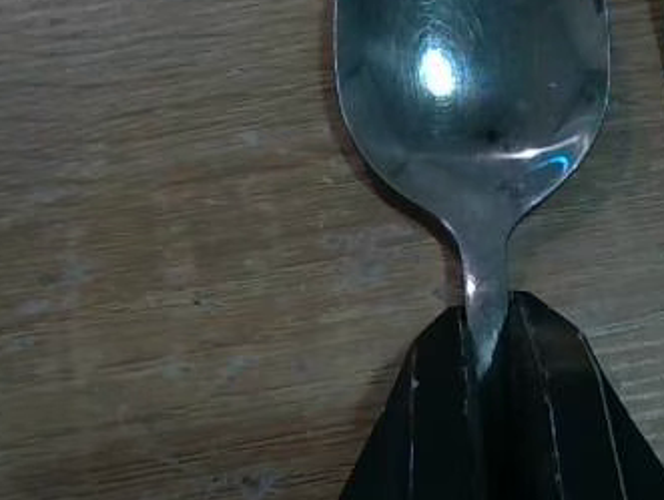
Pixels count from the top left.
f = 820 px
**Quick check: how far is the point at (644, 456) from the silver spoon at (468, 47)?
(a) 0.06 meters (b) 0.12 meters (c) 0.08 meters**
(a) 0.06 meters

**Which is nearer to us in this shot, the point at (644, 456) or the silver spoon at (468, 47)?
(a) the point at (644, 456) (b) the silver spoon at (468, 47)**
(a) the point at (644, 456)

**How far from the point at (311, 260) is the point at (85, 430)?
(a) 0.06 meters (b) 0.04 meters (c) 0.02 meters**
(b) 0.04 meters

